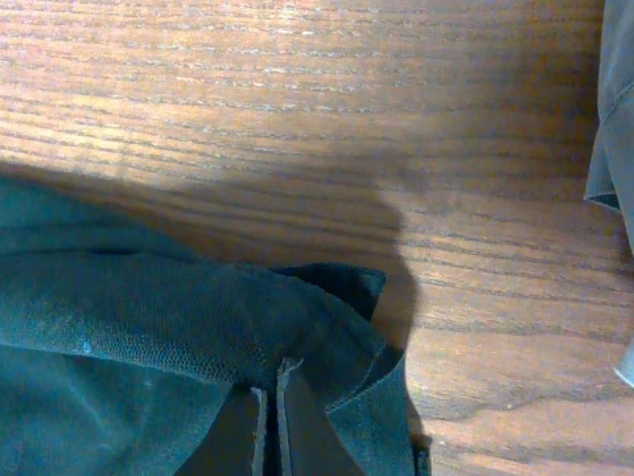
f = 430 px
Q1. please estimate depth for the spot at (x=245, y=132)
Options: 18.4 centimetres | 28.0 centimetres
A1. 18.4 centimetres

Q2. Given 44 centimetres, is the spot at (x=143, y=180) nearer the camera than that?
Options: Yes | No
A2. Yes

Q3. Camera-wise, the spot at (x=149, y=384) or the spot at (x=288, y=310), which is closer?
Options: the spot at (x=288, y=310) | the spot at (x=149, y=384)
A3. the spot at (x=288, y=310)

Q4. Check: the spot at (x=406, y=300) nearer than 30 centimetres to camera?
Options: No | Yes
A4. Yes

Q5. Work out how far the spot at (x=547, y=82) is from the camera's viewpoint.
Options: 4.5 centimetres | 7.0 centimetres | 17.0 centimetres | 10.9 centimetres
A5. 17.0 centimetres

Q6. Could you estimate how far the spot at (x=94, y=187) is from the camera?
Options: 19.4 centimetres | 62.5 centimetres | 34.8 centimetres | 112.4 centimetres
A6. 19.4 centimetres

